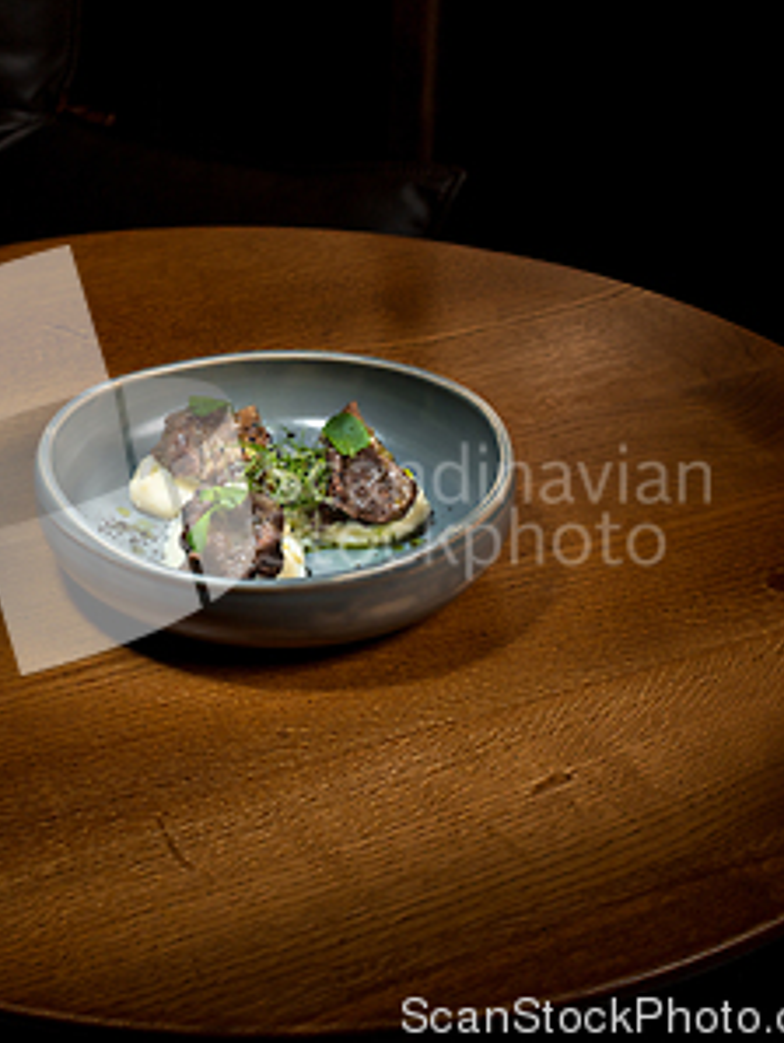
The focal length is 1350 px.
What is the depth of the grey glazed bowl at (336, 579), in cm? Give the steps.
Edges: (37, 499), (513, 499)
True size ~ 34.2 cm
Apparent size = 513 - 37 = 476 px
Depth = focal length * true size / apparent size = 1350 * 34.2 / 476 = 97.0 cm
